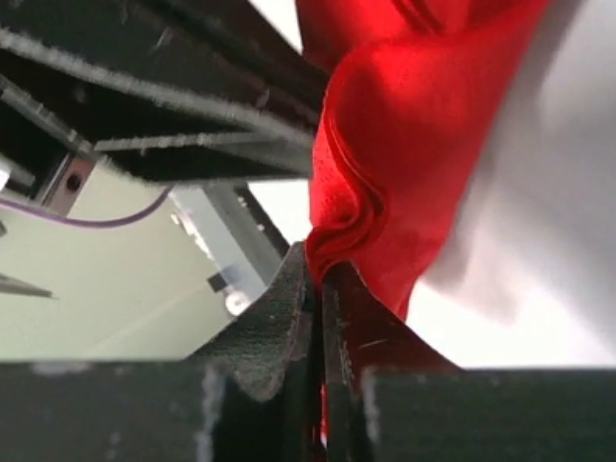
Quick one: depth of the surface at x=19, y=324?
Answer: 169.8 cm
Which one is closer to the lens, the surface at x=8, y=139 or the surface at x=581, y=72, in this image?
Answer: the surface at x=581, y=72
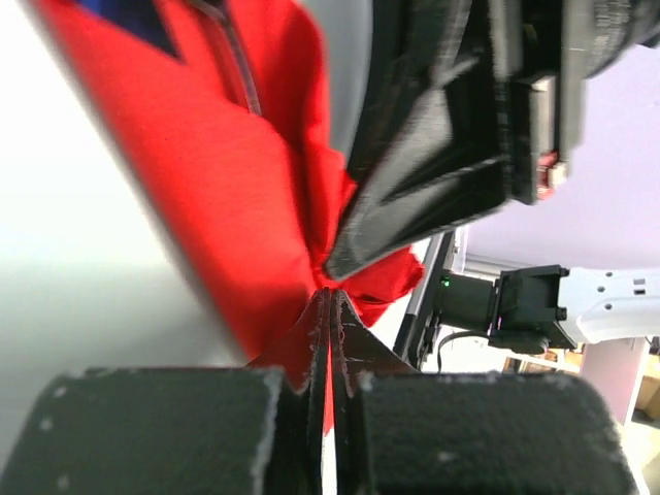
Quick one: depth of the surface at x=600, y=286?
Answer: 37.8 cm
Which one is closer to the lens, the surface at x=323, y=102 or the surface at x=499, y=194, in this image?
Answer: the surface at x=323, y=102
